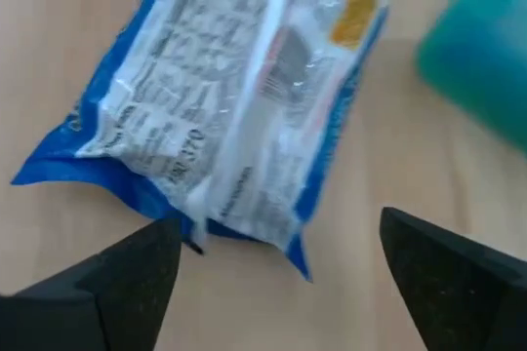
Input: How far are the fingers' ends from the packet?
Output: about 4.6 centimetres
